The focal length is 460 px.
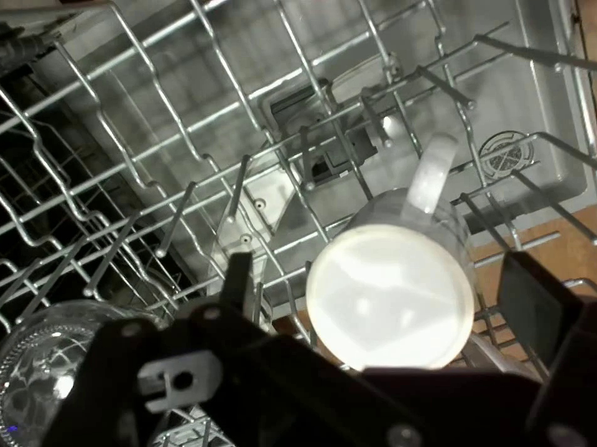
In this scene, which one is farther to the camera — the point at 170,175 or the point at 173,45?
the point at 170,175

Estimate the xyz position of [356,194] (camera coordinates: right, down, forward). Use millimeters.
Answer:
(95, -48, 757)

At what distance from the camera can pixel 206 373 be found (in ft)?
0.374

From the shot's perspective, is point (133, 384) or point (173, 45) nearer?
point (133, 384)

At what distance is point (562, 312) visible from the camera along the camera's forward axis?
12.6cm

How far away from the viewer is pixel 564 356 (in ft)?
0.304

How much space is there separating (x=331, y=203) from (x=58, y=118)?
438 mm

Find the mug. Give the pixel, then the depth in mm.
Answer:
[390,298], 218 mm

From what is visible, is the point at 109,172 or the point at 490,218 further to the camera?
the point at 490,218

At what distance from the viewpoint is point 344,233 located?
0.222 metres

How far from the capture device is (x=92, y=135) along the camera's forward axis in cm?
70.4

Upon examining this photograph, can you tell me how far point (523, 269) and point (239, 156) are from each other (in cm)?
63.0

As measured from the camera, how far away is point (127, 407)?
0.275 ft

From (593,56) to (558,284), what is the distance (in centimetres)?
88.1

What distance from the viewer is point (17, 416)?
19.0cm

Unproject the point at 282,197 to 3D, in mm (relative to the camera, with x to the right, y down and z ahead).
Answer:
(-12, -19, 332)

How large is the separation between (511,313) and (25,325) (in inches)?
7.80

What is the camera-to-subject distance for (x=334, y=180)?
29.30 inches
